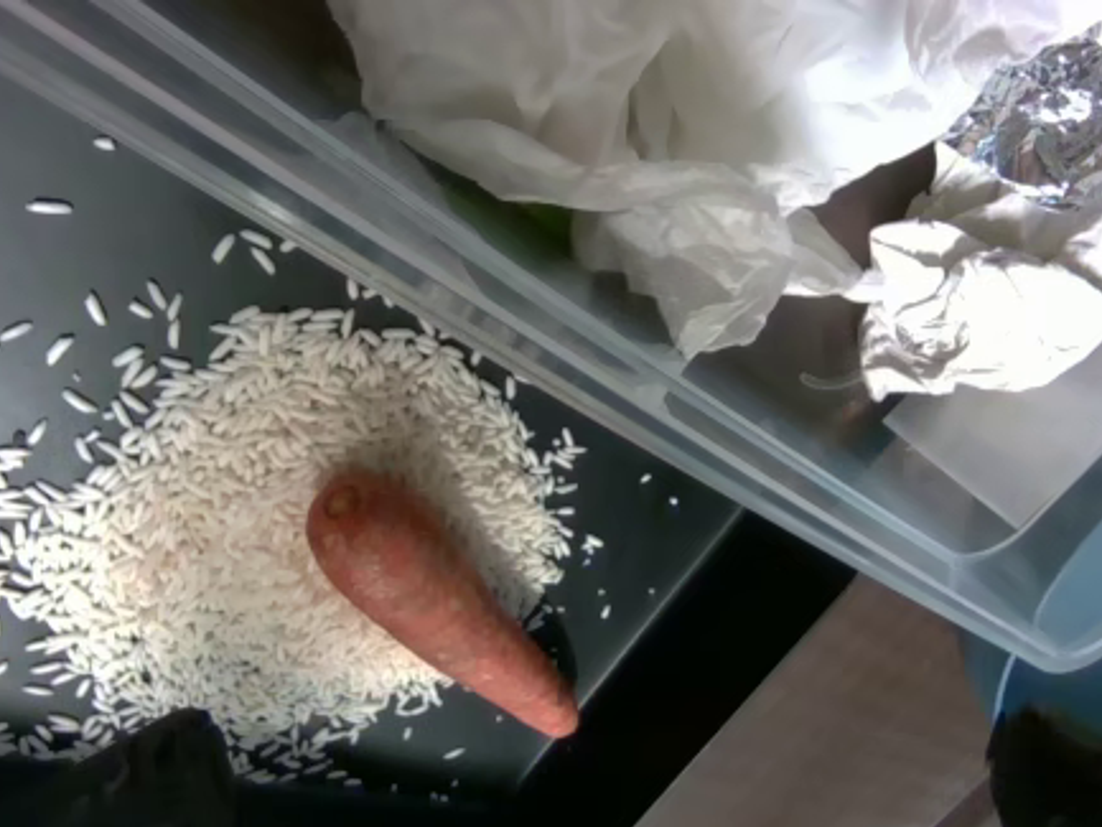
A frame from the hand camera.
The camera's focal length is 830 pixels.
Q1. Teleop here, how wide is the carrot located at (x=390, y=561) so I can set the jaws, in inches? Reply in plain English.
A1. From the image, the width of the carrot located at (x=390, y=561) is estimated at 0.9 inches.

